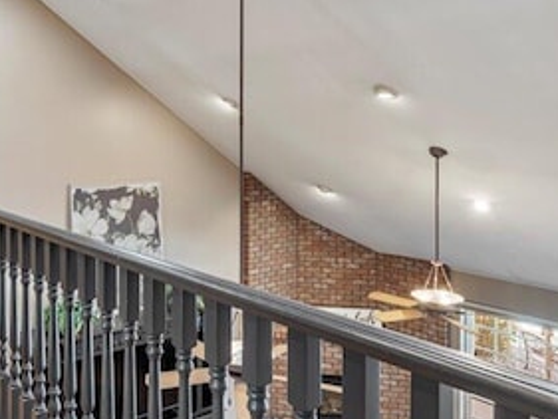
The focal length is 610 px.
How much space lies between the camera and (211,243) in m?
7.57

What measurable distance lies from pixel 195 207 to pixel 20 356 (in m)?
5.39

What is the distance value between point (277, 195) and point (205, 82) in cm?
291

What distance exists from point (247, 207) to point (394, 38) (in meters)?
4.33

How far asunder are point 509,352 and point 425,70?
17.0ft

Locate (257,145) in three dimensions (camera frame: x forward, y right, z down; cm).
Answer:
(683, -26, -71)

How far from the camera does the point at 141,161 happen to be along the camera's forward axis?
6.66 meters

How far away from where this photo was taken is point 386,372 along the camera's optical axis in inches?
304

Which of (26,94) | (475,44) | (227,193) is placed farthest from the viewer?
(227,193)

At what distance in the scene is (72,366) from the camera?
1.69m

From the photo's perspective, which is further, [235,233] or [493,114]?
[235,233]

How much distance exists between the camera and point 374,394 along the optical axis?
988mm

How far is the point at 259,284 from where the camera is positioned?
842 cm

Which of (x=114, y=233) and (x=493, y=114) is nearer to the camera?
(x=493, y=114)

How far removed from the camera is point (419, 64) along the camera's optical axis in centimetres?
426

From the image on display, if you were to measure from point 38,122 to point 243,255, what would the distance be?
11.1 feet

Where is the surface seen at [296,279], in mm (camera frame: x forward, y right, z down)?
(8848, 182, 929)

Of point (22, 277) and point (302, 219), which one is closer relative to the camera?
point (22, 277)

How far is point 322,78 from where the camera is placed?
4.87m

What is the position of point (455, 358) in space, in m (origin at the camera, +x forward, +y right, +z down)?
(0.88, 0.21, 0.19)

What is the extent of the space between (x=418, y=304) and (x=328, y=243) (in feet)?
11.1

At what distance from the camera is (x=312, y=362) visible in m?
1.05

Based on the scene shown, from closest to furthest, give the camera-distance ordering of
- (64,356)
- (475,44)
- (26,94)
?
(64,356)
(475,44)
(26,94)
